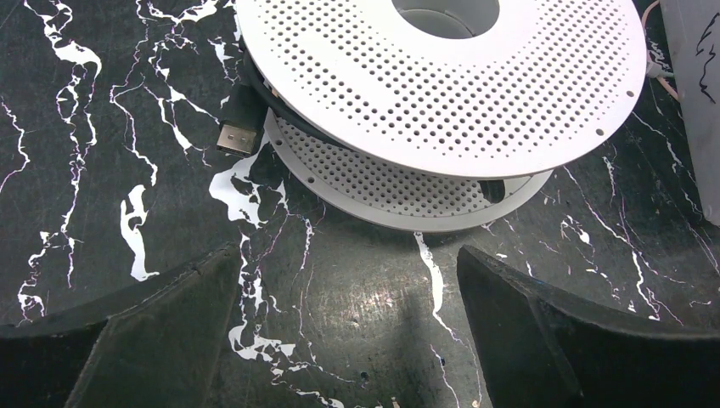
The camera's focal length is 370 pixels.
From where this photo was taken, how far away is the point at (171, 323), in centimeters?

9.4 cm

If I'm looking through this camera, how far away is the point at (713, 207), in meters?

0.212 m

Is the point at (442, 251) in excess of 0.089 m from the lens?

yes

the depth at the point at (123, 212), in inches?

7.4 in

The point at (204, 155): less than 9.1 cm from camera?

no

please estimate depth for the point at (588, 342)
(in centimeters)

6.7 cm

